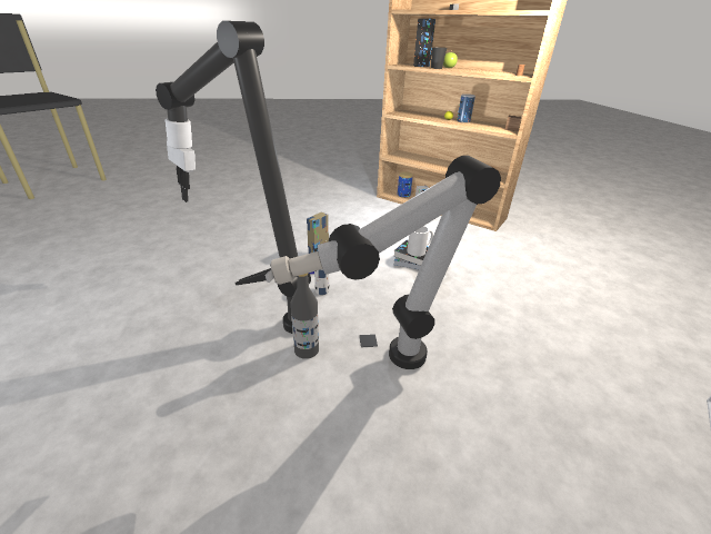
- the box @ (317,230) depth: 59.0 inches.
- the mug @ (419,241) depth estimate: 59.2 inches.
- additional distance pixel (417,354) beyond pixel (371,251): 13.3 inches.
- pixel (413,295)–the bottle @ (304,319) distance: 12.1 inches.
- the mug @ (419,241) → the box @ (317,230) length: 16.4 inches.
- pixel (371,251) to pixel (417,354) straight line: 18.5 inches.
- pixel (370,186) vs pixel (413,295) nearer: Pixel (413,295).
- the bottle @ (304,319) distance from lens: 40.8 inches.
